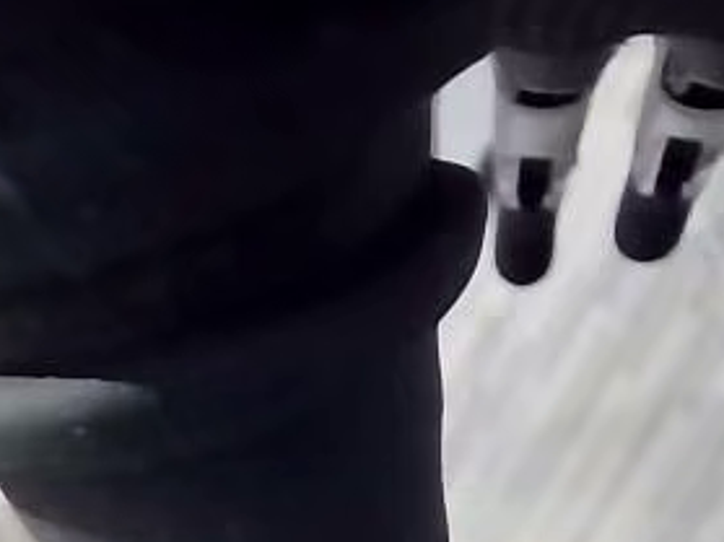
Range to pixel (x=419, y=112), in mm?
70mm, roughly.
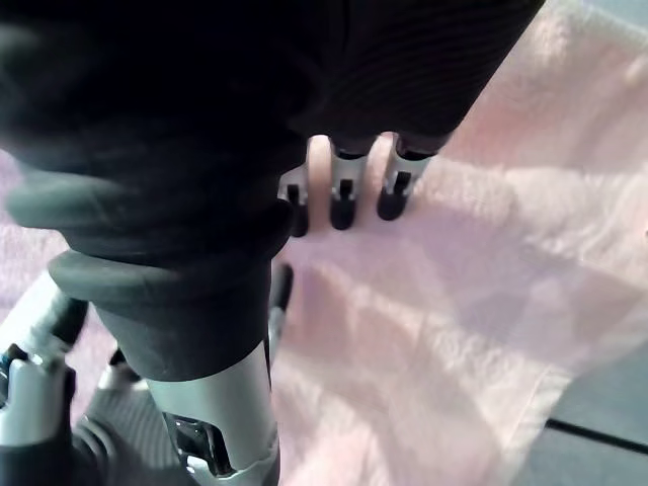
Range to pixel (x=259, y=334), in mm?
81mm, roughly.
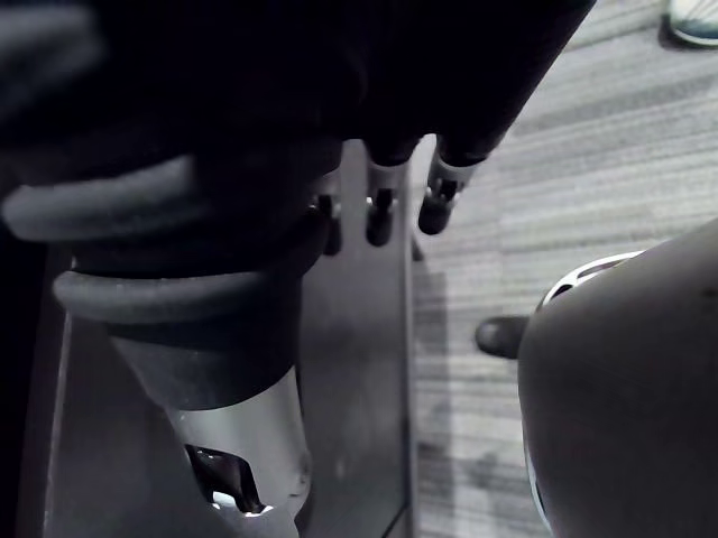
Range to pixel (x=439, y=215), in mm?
153mm, roughly.
